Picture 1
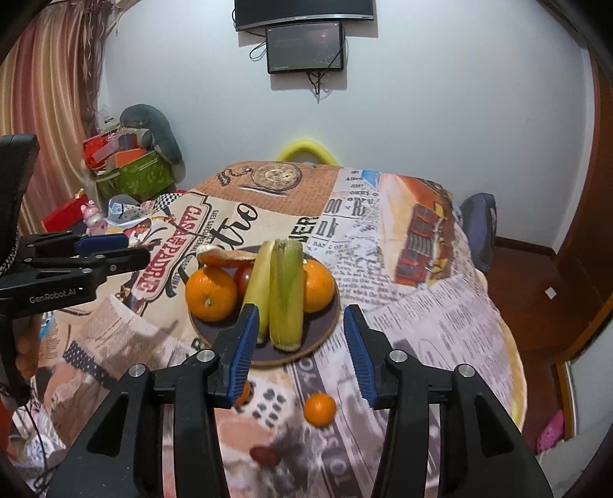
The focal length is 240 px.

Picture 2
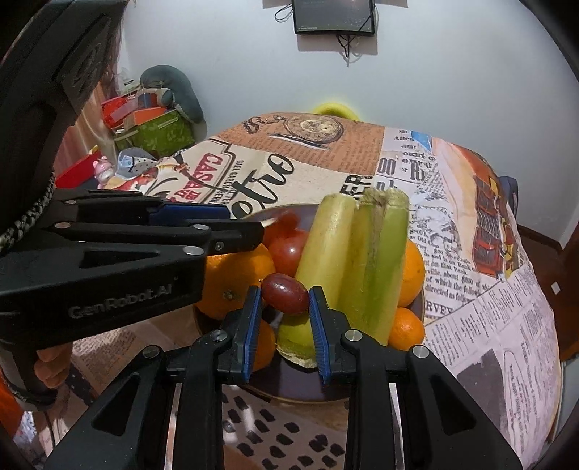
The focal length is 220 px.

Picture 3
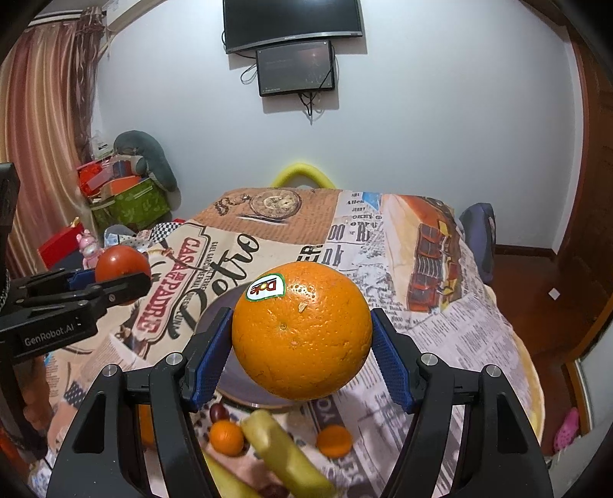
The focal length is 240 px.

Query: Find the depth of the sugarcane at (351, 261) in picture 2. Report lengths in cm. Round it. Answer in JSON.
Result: {"answer_cm": 12}
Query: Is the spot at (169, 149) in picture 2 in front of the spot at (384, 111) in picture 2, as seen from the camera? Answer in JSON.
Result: {"answer": false}
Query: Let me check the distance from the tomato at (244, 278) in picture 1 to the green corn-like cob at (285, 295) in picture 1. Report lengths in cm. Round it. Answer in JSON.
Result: {"answer_cm": 8}
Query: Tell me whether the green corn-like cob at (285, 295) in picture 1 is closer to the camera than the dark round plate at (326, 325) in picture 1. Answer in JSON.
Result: {"answer": true}
